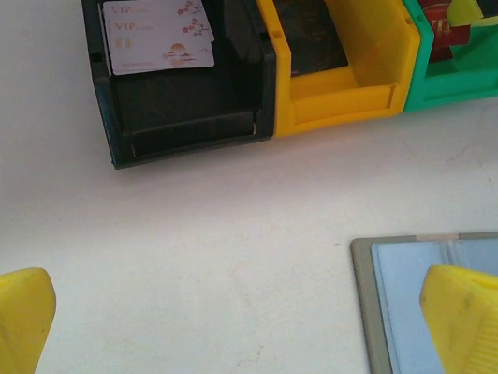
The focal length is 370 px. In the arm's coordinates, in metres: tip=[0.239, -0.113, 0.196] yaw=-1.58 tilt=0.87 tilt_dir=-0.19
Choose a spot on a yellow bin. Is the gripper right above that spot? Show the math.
Yellow bin: at (333, 102)
Where the gripper would land: (184, 297)
Gap right in the image ~ 0.106 m
Gap up in the image ~ 0.140 m
Image right, in the arm's axes = (cos(yaw), sin(yaw)) = (cos(-1.58), sin(-1.58)) = (-0.009, -1.000)
Image up, in the arm's axes = (-sin(yaw), cos(yaw)) = (1.000, -0.009)
Move = gap right * image right + gap up * image up = 0.106 * (-0.009, -1.000) + 0.140 * (1.000, -0.009) = (0.139, -0.107) m
Target = tip + move = (0.239, -0.113) + (0.139, -0.107) = (0.378, -0.220) m
Length of the move = sqrt(0.139**2 + (-0.107)**2) = 0.175 m
Lined up (within 0.02 m)? 0.175 >= 0.02, so no
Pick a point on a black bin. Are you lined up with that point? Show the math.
Black bin: at (174, 126)
Where the gripper would land: (184, 297)
Gap right in the image ~ -0.016 m
Gap up in the image ~ 0.109 m
Image right, in the arm's axes = (cos(yaw), sin(yaw)) = (cos(-1.58), sin(-1.58)) = (-0.009, -1.000)
Image up, in the arm's axes = (-sin(yaw), cos(yaw)) = (1.000, -0.009)
Move = gap right * image right + gap up * image up = -0.016 * (-0.009, -1.000) + 0.109 * (1.000, -0.009) = (0.109, 0.015) m
Target = tip + move = (0.239, -0.113) + (0.109, 0.015) = (0.348, -0.098) m
Length of the move = sqrt(0.109**2 + 0.015**2) = 0.110 m
Lined up (within 0.02 m)? 0.110 >= 0.02, so no
